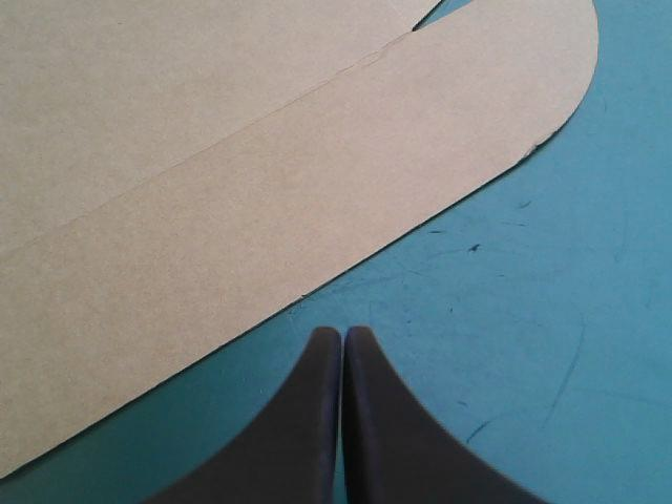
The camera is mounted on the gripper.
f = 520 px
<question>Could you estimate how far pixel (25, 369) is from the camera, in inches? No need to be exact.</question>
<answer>About 9 inches</answer>
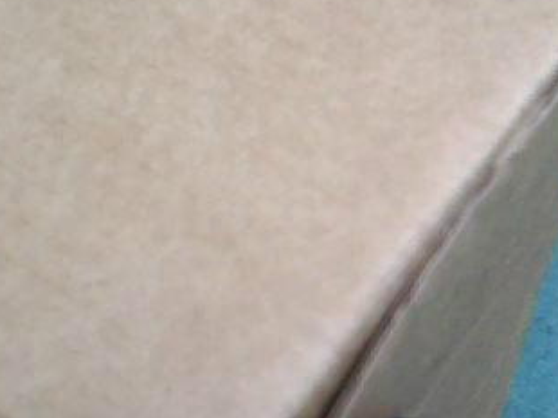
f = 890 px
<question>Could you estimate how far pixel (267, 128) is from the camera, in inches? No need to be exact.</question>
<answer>About 4 inches</answer>
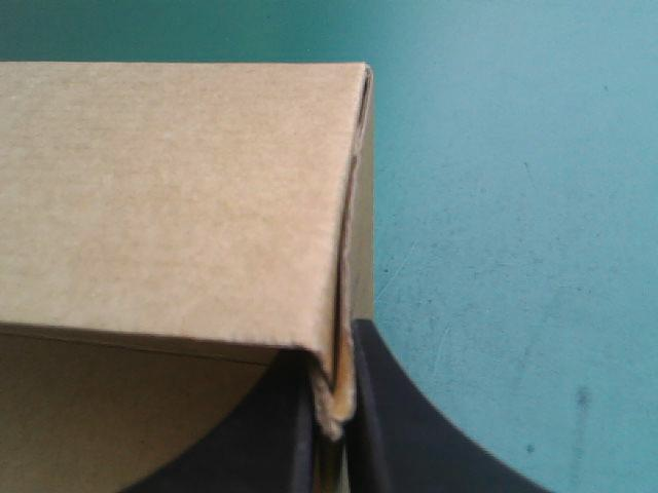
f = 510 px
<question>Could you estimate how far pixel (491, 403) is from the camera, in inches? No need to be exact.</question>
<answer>About 10 inches</answer>
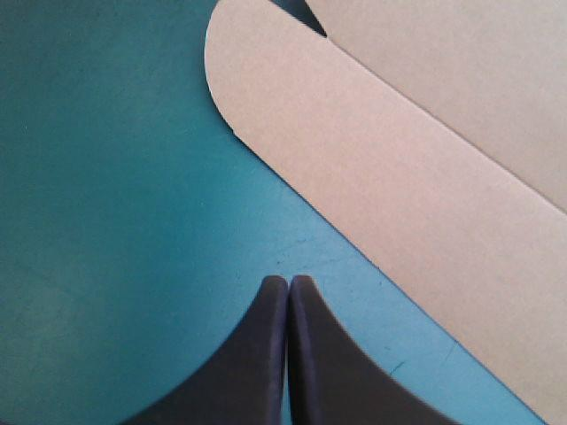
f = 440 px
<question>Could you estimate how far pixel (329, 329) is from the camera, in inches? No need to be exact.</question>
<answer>About 4 inches</answer>
